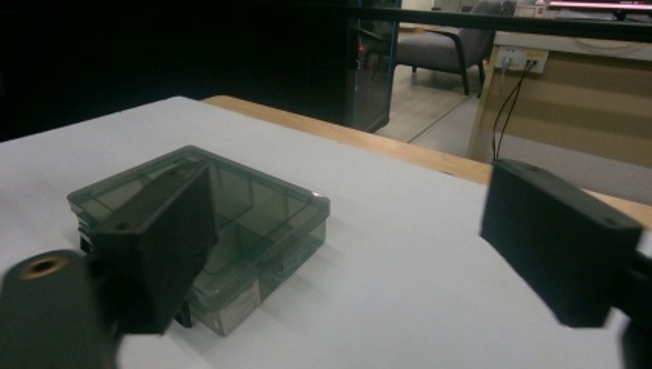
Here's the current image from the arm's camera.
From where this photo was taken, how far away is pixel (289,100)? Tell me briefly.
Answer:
The range from the camera to pixel (289,100) is 149.2 cm.
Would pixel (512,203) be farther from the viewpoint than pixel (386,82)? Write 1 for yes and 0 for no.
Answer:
0
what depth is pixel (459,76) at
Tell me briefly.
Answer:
The camera sees pixel (459,76) at a depth of 372.8 cm.
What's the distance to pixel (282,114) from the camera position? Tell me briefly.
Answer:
From where the picture was taken, pixel (282,114) is about 66.0 cm away.
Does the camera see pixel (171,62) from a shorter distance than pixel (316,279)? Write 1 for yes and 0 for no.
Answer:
0
